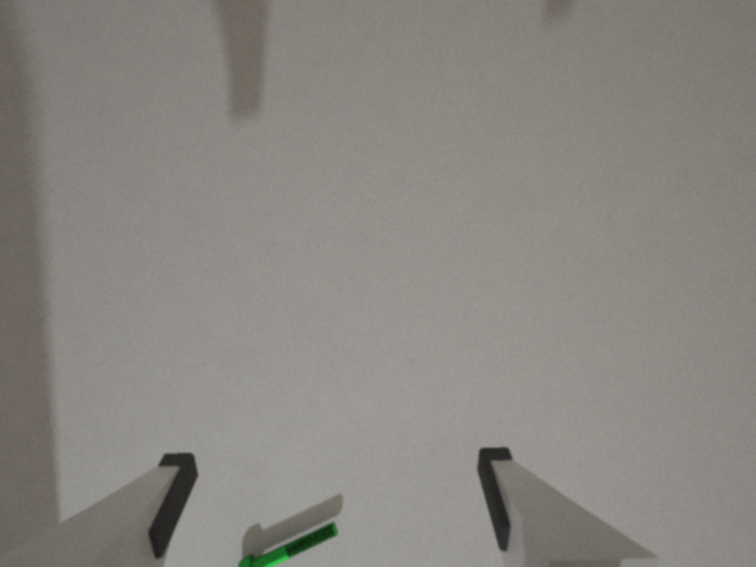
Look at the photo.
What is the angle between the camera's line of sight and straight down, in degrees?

19 degrees

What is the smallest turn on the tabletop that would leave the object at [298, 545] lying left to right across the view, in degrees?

22 degrees

